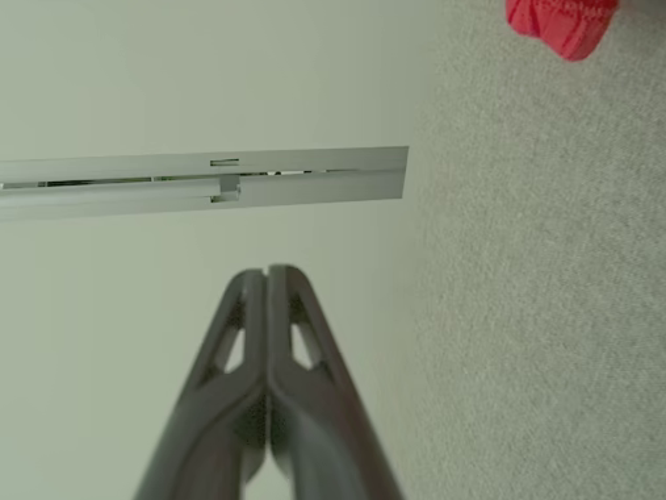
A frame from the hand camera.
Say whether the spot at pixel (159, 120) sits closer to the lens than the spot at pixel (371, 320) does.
Yes
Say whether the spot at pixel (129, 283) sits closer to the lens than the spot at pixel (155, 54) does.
No
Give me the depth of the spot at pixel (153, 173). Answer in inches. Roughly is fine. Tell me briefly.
Somewhere near 30 inches.
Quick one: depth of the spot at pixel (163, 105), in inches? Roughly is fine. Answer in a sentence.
It's 29 inches away.
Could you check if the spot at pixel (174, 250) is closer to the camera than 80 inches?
Yes
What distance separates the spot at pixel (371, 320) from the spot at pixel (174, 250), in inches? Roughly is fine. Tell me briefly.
Looks like 12 inches.
